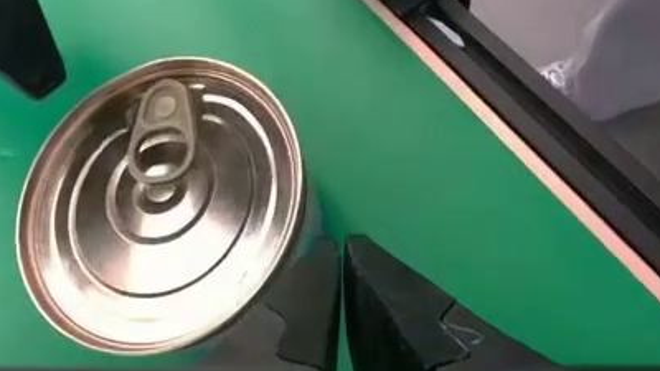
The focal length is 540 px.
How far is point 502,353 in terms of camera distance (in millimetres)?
63

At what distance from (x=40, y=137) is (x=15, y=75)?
0.097 metres

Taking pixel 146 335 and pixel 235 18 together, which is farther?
pixel 235 18

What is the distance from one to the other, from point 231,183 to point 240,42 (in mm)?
93

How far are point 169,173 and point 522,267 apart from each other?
0.103 meters

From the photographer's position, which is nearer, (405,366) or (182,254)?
(405,366)

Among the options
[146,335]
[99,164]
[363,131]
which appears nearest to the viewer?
[146,335]

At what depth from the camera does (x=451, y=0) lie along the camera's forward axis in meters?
0.198

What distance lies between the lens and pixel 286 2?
8.31 inches

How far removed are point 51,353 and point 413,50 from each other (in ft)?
0.538

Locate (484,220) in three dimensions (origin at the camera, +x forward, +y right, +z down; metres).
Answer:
(0.167, 0.046, 0.010)

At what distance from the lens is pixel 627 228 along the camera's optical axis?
15.8 cm

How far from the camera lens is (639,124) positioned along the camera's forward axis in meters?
0.934

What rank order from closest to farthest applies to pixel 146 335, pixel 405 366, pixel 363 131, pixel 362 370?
pixel 405 366
pixel 362 370
pixel 146 335
pixel 363 131

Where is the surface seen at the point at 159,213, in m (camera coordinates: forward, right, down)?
(0.135, -0.044, 0.007)

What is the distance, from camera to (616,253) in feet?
0.512

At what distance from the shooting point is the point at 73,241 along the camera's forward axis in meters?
0.137

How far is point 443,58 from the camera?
0.191 metres

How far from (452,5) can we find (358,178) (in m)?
0.075

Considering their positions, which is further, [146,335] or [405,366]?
[146,335]

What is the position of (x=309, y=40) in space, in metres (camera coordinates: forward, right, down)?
(0.202, -0.008, -0.056)

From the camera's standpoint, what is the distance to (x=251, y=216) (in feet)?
0.429
